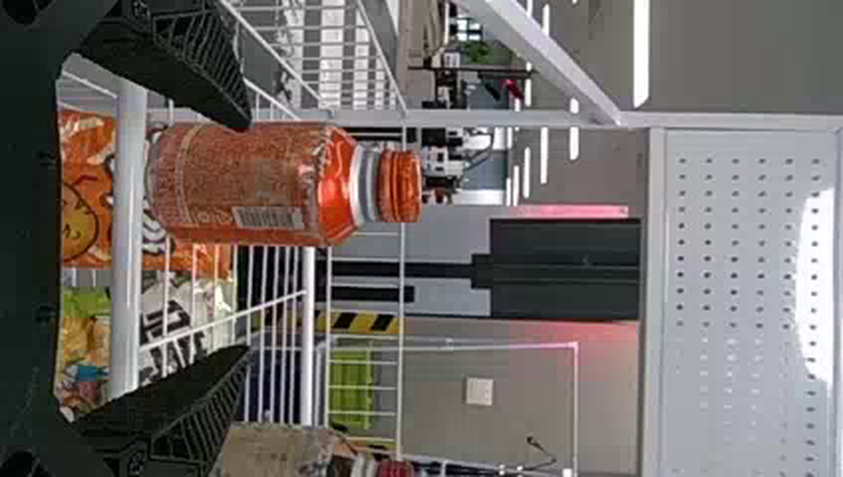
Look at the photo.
**Find the depth of the orange bottle at column 255, row 183.**
20 cm

**Is the orange bottle at column 255, row 183 more than 10 cm wide, edge to edge? (yes/no)**
No

**What's the biggest dimension of the orange bottle at column 255, row 183?**
13 cm

